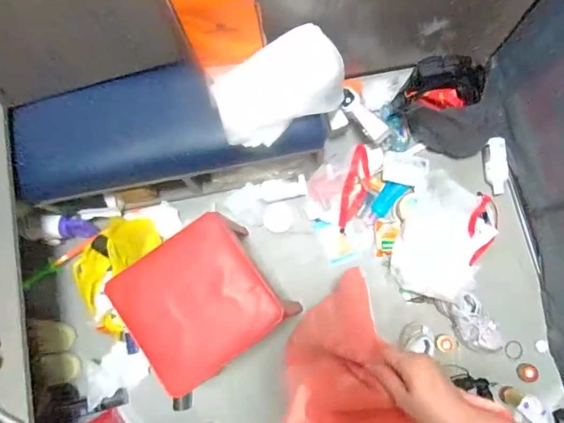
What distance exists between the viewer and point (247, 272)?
87.4 cm

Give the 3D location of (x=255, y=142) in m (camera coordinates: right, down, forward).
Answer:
(-0.065, -0.173, 1.050)

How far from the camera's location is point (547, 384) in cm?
116.3

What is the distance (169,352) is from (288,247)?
1.803ft

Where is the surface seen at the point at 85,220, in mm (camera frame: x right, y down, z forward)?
(-575, 28, 1268)

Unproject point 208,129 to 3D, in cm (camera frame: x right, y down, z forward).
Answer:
(-22.1, -24.9, 128.8)

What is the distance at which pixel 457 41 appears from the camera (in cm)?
124.5

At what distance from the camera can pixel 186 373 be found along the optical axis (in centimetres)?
82.9

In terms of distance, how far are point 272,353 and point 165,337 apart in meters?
0.473

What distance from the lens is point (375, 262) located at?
51.05 inches

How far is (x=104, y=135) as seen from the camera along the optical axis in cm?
120.8

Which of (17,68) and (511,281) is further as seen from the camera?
(511,281)

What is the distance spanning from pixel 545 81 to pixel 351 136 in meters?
0.564

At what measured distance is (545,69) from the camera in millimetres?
1092

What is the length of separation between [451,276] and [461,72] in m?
0.570

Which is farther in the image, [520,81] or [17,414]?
[520,81]

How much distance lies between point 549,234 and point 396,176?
0.488 meters

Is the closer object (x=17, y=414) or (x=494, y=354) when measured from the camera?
(x=17, y=414)

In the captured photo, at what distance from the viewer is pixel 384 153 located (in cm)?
127.6

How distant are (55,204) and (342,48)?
95.8 cm

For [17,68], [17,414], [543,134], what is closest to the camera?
[17,414]

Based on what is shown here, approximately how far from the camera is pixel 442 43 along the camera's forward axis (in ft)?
4.164

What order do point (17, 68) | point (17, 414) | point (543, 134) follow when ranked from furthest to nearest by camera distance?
point (543, 134)
point (17, 68)
point (17, 414)
